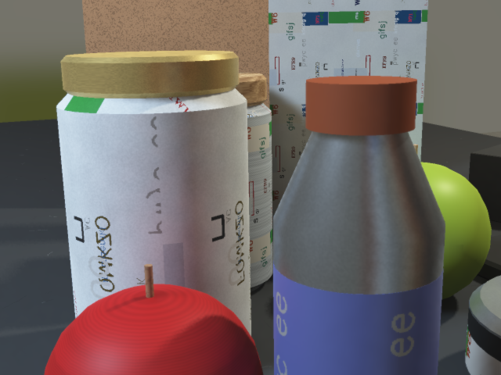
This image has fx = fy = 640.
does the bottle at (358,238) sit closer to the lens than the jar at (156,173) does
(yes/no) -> yes
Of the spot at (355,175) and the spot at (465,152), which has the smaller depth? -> Pretty sure it's the spot at (355,175).
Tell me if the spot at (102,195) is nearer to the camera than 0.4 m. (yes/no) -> yes
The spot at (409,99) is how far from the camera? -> 0.167 m from the camera.
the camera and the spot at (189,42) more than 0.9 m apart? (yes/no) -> no
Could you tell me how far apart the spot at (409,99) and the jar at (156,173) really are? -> Roughly 0.106 m.
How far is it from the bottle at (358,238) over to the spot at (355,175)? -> My estimate is 0.016 m.
